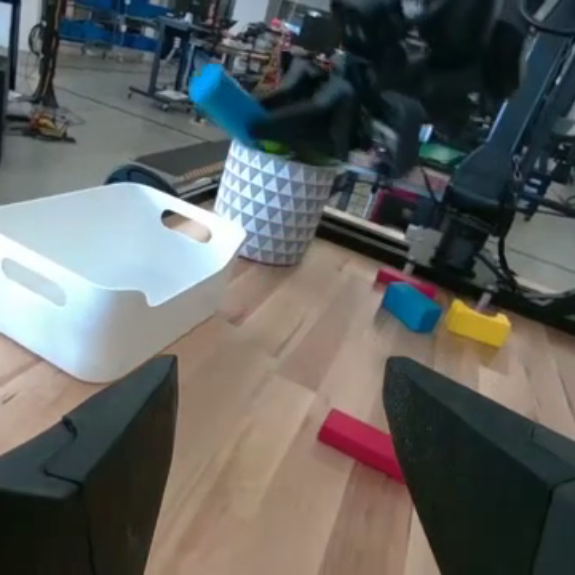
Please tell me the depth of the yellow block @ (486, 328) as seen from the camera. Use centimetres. I'd say 57.7 centimetres.
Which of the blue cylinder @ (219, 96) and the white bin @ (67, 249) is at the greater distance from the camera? Probably the white bin.
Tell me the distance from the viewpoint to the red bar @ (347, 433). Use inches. Somewhere near 14.2 inches.
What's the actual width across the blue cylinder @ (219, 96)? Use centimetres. Somewhere near 3.1 centimetres.
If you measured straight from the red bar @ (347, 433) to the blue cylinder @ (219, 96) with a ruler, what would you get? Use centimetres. Roughly 25.1 centimetres.
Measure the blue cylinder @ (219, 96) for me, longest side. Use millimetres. Around 52 millimetres long.
